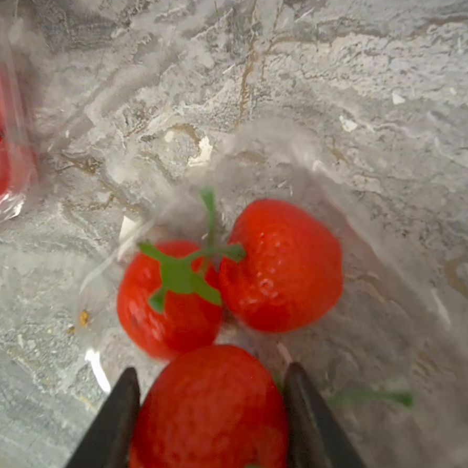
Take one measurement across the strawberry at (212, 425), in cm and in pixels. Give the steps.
True span ≈ 3.7 cm
Edges: (135, 425), (287, 425)
Apparent span = 287 − 135 = 152 px
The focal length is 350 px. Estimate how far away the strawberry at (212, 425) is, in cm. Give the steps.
Depth = focal length × true span / apparent span = 350 × 3.7 / 152 = 8.5 cm
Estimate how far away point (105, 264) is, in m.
0.167
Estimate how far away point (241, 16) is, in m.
0.166
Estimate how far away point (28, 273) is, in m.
0.180
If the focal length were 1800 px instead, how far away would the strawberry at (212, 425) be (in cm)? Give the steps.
Depth = focal length × true span / apparent span = 1800 × 3.7 / 152 = 43.8 cm
